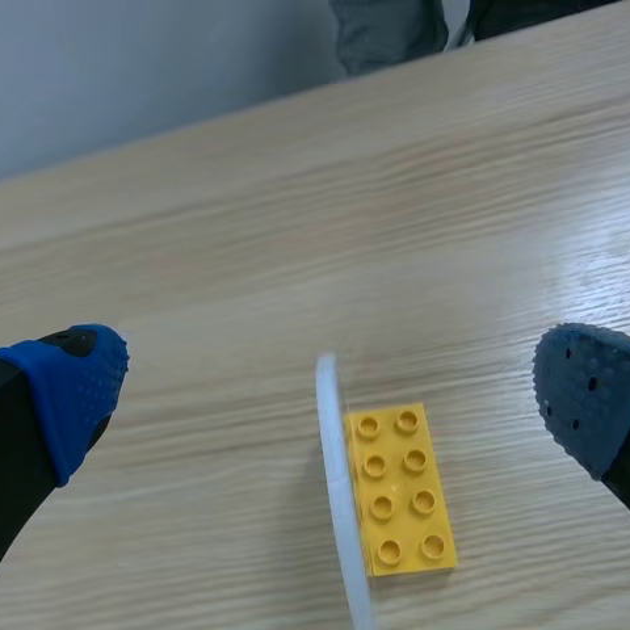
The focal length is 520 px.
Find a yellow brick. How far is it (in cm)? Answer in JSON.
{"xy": [399, 488], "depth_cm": 20.3}
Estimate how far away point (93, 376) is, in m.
0.097
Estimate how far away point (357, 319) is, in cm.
27.2
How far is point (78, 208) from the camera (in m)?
0.381
